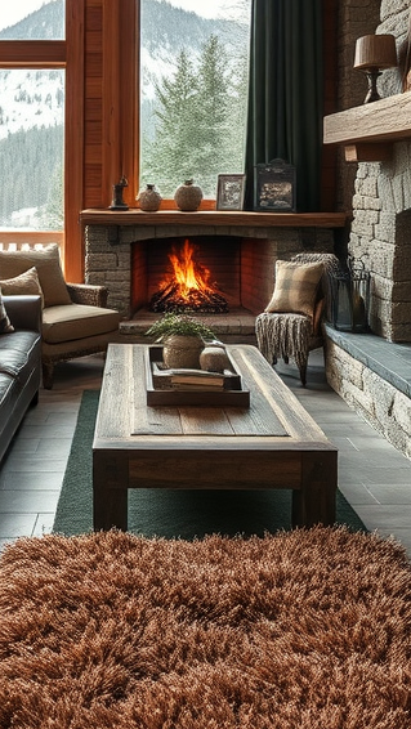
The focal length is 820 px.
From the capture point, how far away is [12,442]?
3.85m

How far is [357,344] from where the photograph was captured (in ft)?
14.8

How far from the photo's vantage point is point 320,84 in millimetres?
5933

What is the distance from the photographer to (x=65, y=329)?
4.98 metres

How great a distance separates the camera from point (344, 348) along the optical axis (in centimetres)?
462

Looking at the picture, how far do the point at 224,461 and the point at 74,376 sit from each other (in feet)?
9.26

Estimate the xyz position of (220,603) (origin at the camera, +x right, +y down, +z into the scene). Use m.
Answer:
(0.03, 0.54, 1.97)

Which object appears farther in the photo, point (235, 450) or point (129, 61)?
point (129, 61)

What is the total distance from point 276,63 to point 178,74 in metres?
0.76

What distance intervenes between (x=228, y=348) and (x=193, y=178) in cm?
239

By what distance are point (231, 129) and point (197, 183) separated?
1.62ft

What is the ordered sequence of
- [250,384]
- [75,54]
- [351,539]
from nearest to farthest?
[351,539]
[250,384]
[75,54]

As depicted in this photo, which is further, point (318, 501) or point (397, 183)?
point (397, 183)

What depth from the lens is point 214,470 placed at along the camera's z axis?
2.60 metres

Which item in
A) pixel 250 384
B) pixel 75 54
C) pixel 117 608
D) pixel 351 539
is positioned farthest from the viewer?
pixel 75 54

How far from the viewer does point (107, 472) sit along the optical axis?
2554 mm

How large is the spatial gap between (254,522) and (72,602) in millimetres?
1188

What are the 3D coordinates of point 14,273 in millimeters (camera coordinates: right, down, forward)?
(-1244, -590, 5248)

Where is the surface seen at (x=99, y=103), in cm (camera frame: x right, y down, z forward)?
(-80, -197, 598)

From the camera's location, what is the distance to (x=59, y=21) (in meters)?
5.94

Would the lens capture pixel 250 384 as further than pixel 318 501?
Yes

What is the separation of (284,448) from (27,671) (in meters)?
1.16

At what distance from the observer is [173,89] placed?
6102 millimetres
